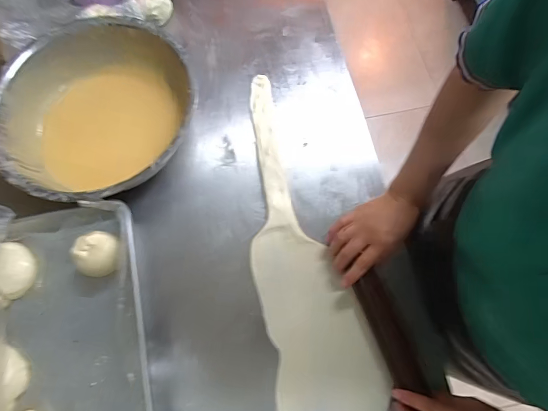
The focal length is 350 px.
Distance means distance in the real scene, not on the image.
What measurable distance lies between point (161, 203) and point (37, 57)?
319 mm

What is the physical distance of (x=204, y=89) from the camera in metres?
0.64

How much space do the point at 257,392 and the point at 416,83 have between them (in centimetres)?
163.4

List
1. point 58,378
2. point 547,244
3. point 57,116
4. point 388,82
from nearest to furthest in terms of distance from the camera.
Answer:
point 547,244, point 58,378, point 57,116, point 388,82

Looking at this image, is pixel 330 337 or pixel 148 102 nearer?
pixel 330 337

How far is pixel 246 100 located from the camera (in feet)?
2.12

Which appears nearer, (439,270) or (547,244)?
(547,244)

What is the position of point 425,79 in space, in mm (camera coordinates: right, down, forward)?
(730, -603, 1695)

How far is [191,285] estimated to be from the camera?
20.92 inches

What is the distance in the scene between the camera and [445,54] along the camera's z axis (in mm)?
1690

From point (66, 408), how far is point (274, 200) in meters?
0.42

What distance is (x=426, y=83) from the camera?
168.0 cm

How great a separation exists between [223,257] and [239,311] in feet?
0.29

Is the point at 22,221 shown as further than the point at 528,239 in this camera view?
Yes

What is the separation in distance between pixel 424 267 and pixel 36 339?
579 mm

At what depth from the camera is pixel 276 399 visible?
47.6 centimetres

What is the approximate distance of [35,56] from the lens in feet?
1.88

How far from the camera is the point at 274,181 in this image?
1.875 ft

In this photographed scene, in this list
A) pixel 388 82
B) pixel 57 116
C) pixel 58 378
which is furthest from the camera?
pixel 388 82

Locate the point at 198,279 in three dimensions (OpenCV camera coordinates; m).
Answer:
(-0.117, 0.114, 0.533)

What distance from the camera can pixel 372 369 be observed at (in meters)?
0.48

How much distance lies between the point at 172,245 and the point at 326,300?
0.838ft

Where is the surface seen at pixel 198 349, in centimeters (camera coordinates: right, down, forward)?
(-11.1, 21.0, 50.2)
